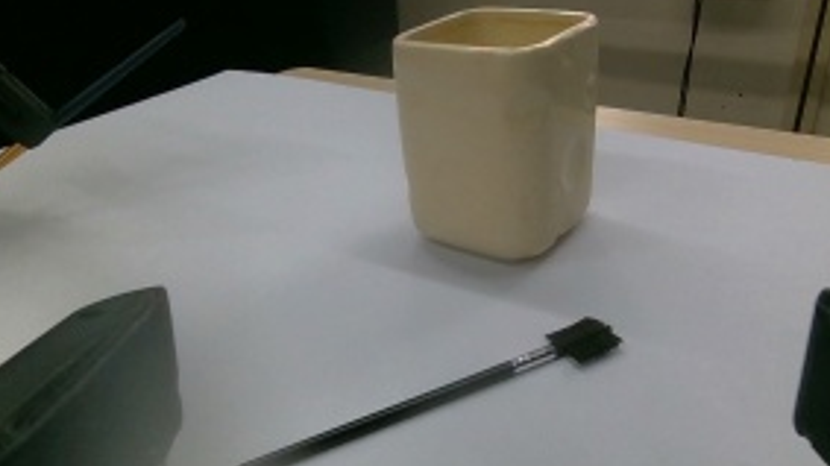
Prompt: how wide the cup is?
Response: 98 millimetres

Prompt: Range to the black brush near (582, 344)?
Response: 270 millimetres

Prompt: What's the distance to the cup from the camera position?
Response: 273 millimetres

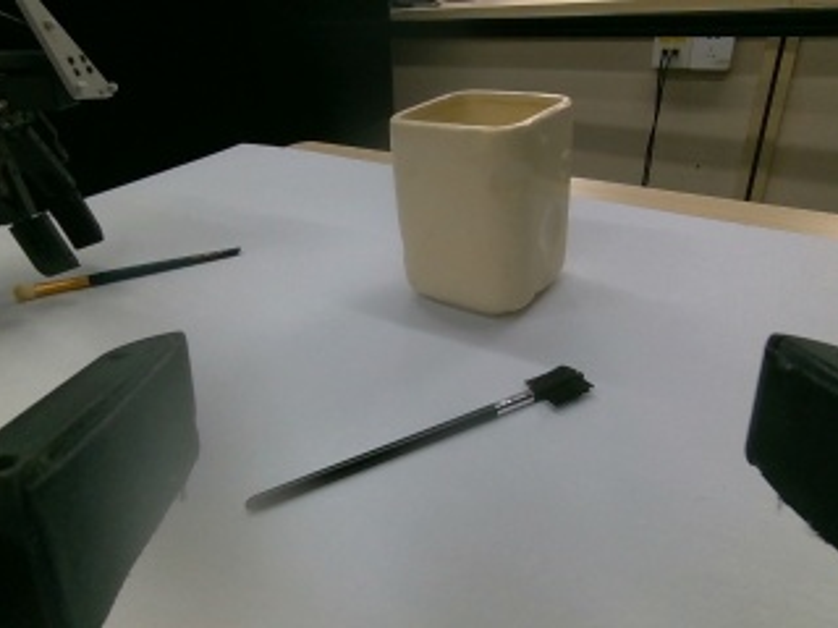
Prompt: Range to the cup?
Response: 274 millimetres

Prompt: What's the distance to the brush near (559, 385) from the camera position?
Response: 272 millimetres

